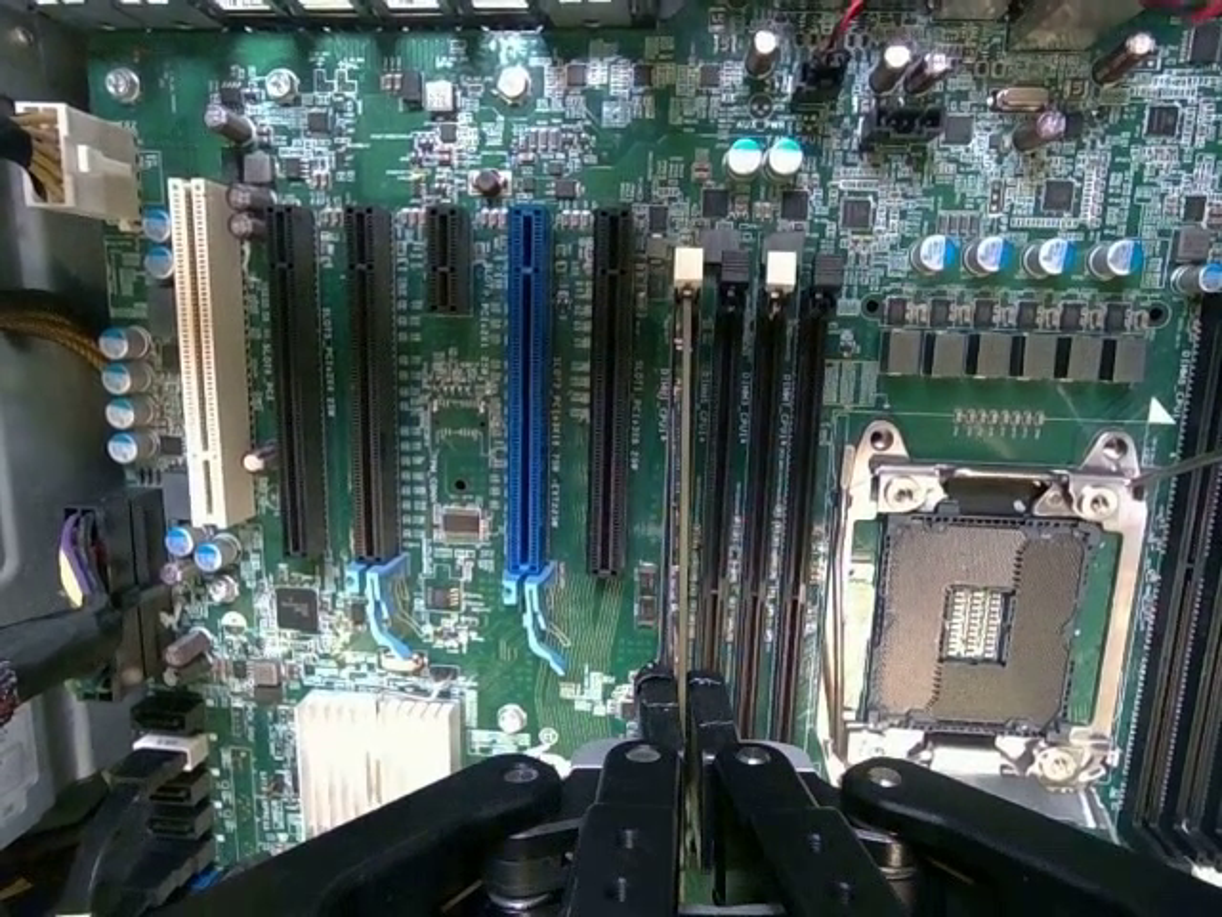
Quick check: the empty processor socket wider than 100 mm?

no

